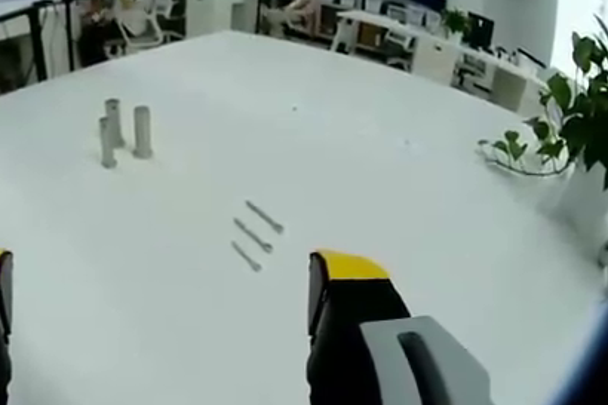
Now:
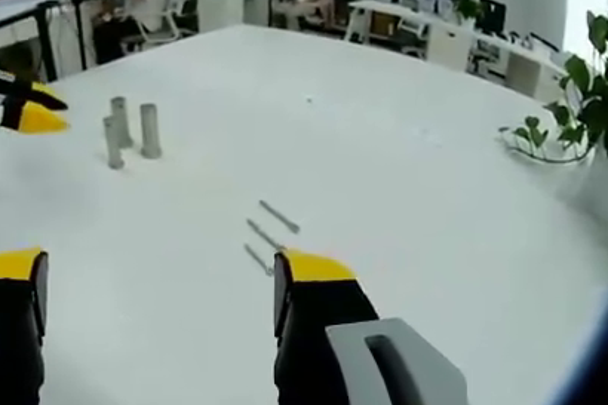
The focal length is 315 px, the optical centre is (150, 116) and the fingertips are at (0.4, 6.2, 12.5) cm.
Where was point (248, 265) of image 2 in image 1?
[236, 263]
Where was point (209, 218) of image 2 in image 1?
[199, 217]
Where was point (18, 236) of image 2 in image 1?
[13, 230]
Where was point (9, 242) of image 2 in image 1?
out of view
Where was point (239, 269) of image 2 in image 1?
[228, 268]
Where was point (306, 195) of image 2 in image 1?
[290, 197]
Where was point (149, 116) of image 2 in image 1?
[142, 118]
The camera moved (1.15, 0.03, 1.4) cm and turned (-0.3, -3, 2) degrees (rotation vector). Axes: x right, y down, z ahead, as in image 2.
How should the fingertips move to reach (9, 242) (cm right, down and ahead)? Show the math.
Match in image 1: out of view, so can't triangulate
Depth by eye ≈ 26.1 cm
Right of the camera ≈ -13.4 cm
Down from the camera ≈ 12.0 cm
Offset = (right, down, depth) − fingertips = (-13.4, 12.0, 26.1) − (0.4, 6.2, 12.5) = (-13.8, 5.8, 13.6) cm
Between the fingers? no
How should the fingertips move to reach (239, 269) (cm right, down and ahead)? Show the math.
Match in image 1: (228, 268)
Lens distortion: too large to triangulate
Depth by eye ≈ 22.2 cm
Right of the camera ≈ 7.1 cm
Down from the camera ≈ 12.1 cm
Offset = (right, down, depth) − fingertips = (7.1, 12.1, 22.2) − (0.4, 6.2, 12.5) = (6.7, 5.9, 9.7) cm
Between the fingers? no
